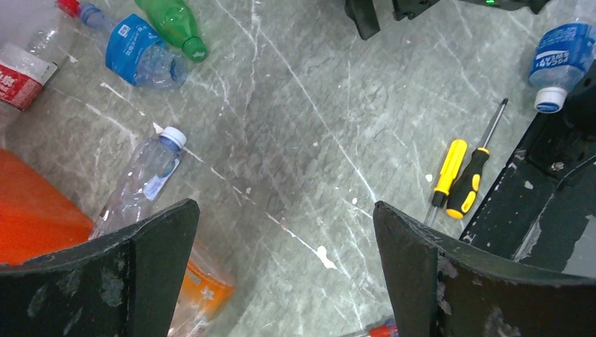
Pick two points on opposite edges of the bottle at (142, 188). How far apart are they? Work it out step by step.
True size ~ 5.4 cm
Edges: (120, 176), (157, 197)
Apparent size = sqrt((157 - 120)**2 + (197 - 176)**2) = 43 px
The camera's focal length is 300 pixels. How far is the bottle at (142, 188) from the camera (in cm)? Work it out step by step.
Distance from the camera = focal length * true size / apparent size = 300 * 5.4 / 43 = 37.7 cm
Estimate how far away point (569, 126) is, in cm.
40.6
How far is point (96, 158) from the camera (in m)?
0.427
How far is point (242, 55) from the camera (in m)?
0.468
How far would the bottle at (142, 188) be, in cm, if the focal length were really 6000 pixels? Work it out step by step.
Distance from the camera = focal length * true size / apparent size = 6000 * 5.4 / 43 = 753.5 cm
